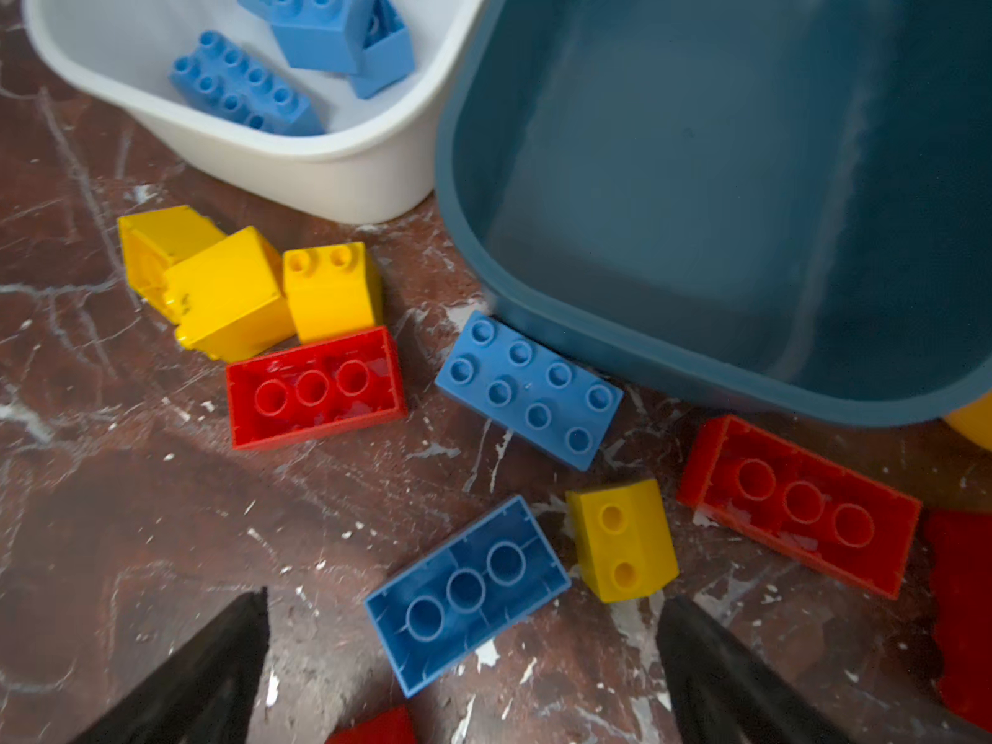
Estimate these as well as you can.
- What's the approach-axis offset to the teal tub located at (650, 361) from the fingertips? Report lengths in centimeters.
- 3.8 centimeters
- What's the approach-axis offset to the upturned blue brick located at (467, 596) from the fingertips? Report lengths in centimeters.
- 3.5 centimeters
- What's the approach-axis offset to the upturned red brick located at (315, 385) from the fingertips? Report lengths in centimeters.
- 8.2 centimeters
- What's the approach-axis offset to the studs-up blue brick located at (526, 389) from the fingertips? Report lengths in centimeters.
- 7.6 centimeters
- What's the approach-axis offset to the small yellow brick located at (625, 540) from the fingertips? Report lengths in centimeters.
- 3.7 centimeters
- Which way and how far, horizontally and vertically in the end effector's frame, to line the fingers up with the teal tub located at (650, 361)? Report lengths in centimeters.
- 5.0 centimeters right and 4.2 centimeters up
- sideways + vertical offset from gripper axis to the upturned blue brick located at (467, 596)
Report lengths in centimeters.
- 0.2 centimeters right and 4.1 centimeters down
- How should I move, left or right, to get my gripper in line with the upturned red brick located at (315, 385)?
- left
